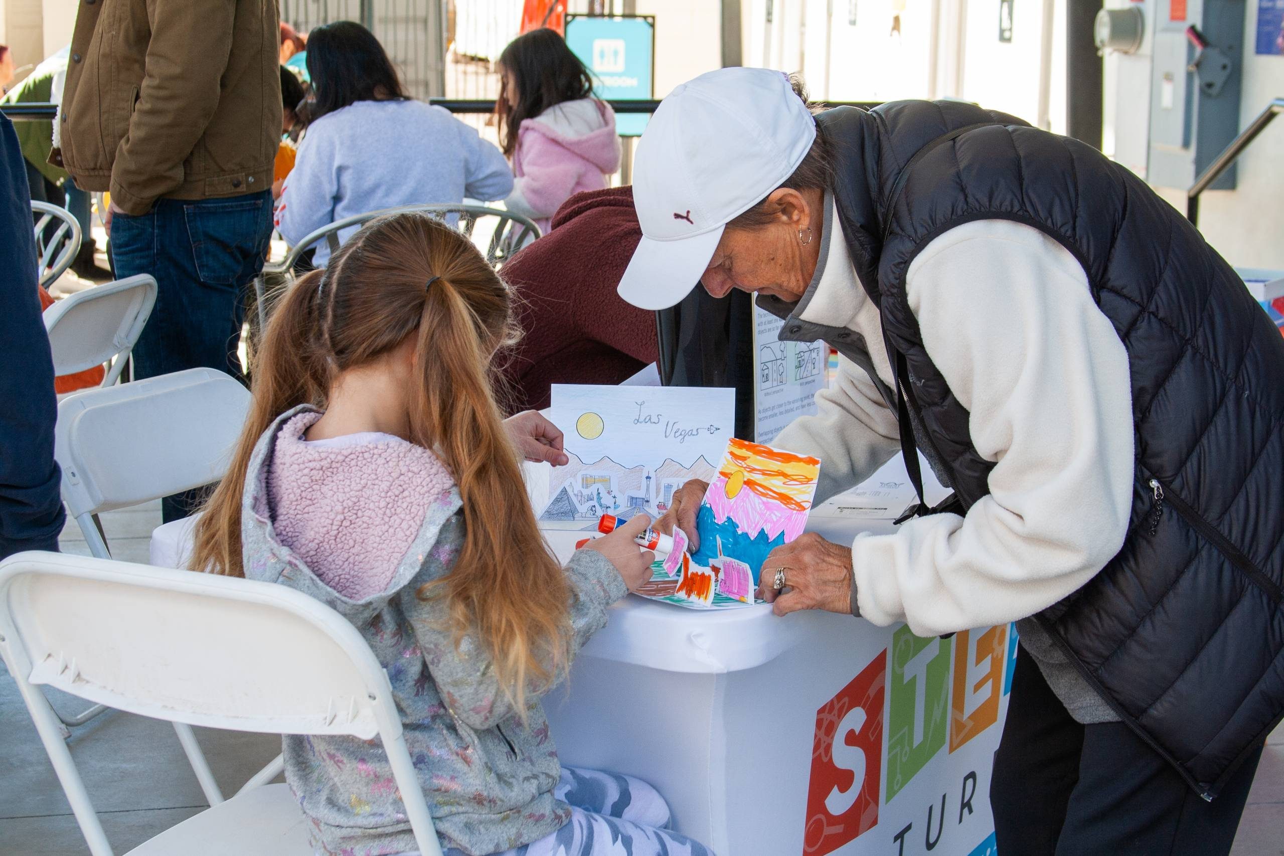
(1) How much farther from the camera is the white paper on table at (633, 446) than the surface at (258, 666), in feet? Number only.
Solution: 1.7
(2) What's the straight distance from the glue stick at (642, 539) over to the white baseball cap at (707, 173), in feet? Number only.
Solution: 1.3
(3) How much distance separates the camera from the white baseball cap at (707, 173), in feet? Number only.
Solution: 6.1
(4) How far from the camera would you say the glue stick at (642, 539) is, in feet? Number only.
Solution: 6.4
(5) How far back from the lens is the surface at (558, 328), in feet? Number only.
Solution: 8.6
